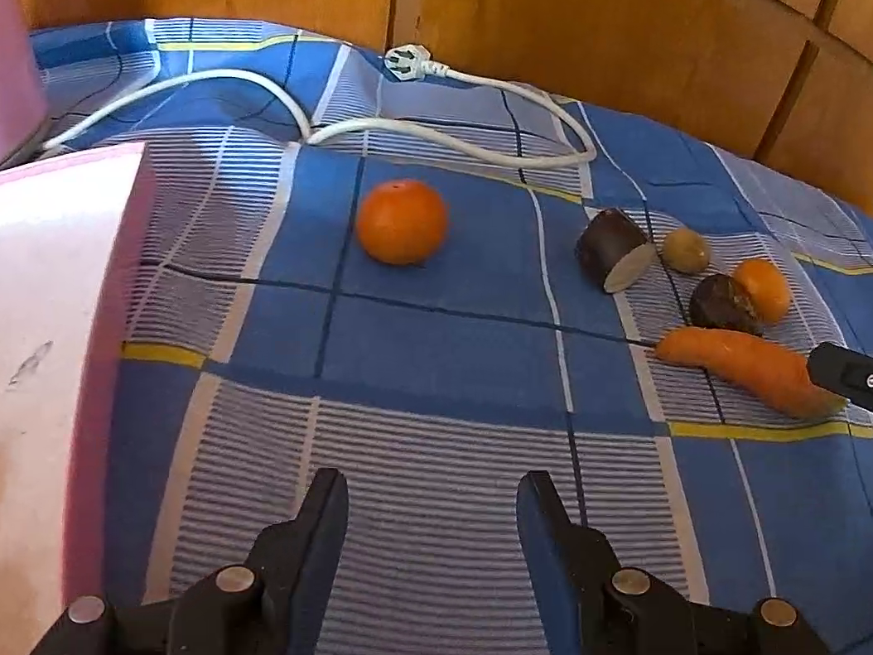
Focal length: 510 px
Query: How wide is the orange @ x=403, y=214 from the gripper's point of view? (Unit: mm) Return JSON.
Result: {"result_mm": 38}
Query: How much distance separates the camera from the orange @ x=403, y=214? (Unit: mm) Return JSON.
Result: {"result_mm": 203}
